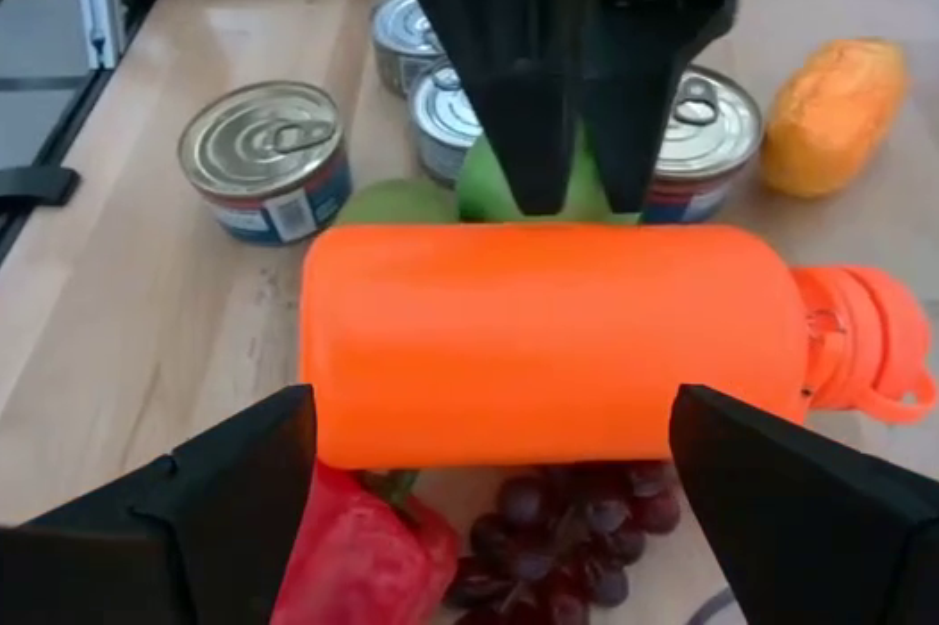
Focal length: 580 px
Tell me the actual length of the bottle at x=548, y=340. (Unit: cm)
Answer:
It comes to about 18.4 cm.
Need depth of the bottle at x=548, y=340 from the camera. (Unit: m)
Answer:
Somewhere near 0.149 m.
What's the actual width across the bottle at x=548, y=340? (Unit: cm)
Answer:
I'd put it at 6.7 cm.
